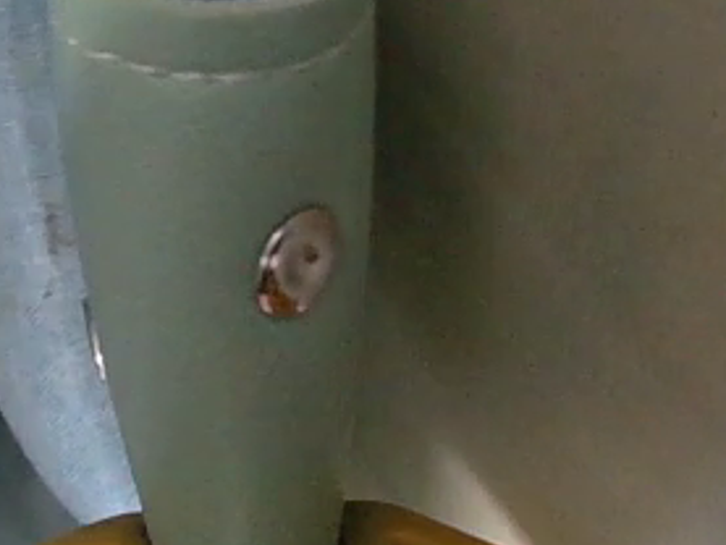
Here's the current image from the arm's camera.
[request] distance the surface at (210, 507) and the green wallet located at (218, 244)
[reply] 0.8 in
[request] How far is the green wallet located at (218, 244) from me, looking through this camera?
[reply] 2.3 in
[request] Are the camera and the surface at (98, 197) separated by more than 2 in? Yes or no?
[reply] yes
[request] Calculate the distance from the surface at (273, 470) to the surface at (98, 197).
[reply] 0.9 in
[request] distance from camera to the surface at (166, 541)?
[reply] 2.9 in
